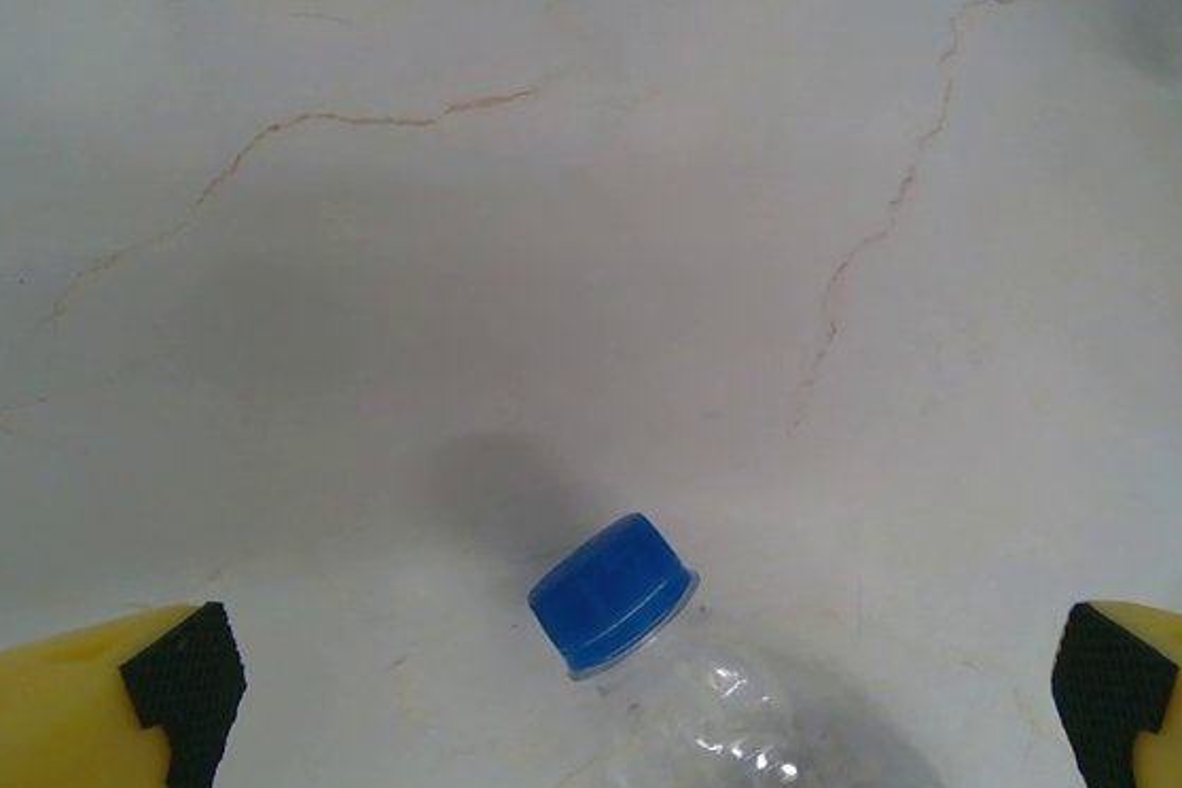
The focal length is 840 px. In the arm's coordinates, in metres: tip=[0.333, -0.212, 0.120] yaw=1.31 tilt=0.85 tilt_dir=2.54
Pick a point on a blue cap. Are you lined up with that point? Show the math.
Blue cap: pixel (623, 581)
Spot straight below the gripper: (477, 639)
Offset right in the picture: about 0.020 m
Offset up in the picture: about 0.011 m
Picture right, in the arm's axes = (cos(yaw), sin(yaw)) = (cos(1.31), sin(1.31)) = (0.258, 0.966)
Picture up, in the arm's axes = (-sin(yaw), cos(yaw)) = (-0.966, 0.258)
Move = offset right * picture right + offset up * picture up = 0.020 * (0.258, 0.966) + 0.011 * (-0.966, 0.258) = (-0.005, 0.022) m
Goal = tip + move = (0.333, -0.212) + (-0.005, 0.022) = (0.328, -0.190) m
Distance to move = sqrt((-0.005)^2 + 0.022^2) = 0.023 m
Lined up (within 0.02 m)? 0.023 >= 0.02, so no
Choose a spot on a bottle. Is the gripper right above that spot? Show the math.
Bottle: pixel (738, 740)
Spot straight below the gripper: (477, 639)
Offset right in the picture: about 0.063 m
Offset up in the picture: about -0.023 m
Picture right, in the arm's axes = (cos(yaw), sin(yaw)) = (cos(1.31), sin(1.31)) = (0.258, 0.966)
Picture up, in the arm's axes = (-sin(yaw), cos(yaw)) = (-0.966, 0.258)
Move = offset right * picture right + offset up * picture up = 0.063 * (0.258, 0.966) + (-0.023) * (-0.966, 0.258) = (0.038, 0.055) m
Goal = tip + move = (0.333, -0.212) + (0.038, 0.055) = (0.371, -0.157) m
Distance to move = sqrt(0.038^2 + 0.055^2) = 0.067 m
Lined up (within 0.02 m)? 0.067 >= 0.02, so no
